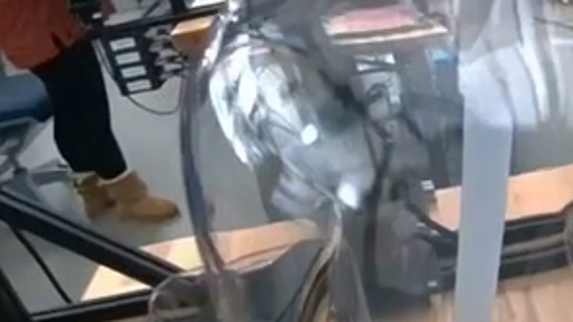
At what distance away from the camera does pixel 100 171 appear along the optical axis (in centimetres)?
277.5

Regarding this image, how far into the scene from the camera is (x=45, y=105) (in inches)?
126.60

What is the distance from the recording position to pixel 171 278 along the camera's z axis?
598 millimetres

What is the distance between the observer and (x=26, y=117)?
3230 millimetres

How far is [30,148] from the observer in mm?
3598

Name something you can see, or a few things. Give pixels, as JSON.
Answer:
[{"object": "clear plastic bottle", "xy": [494, 121]}]

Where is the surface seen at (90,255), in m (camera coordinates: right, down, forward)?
(-0.183, 0.091, 0.636)

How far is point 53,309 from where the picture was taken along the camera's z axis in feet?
2.517

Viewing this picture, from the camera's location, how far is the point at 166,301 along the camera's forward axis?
602 millimetres

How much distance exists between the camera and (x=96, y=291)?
79.3cm

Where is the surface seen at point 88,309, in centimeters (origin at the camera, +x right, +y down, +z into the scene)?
(-21.7, 16.7, 74.3)
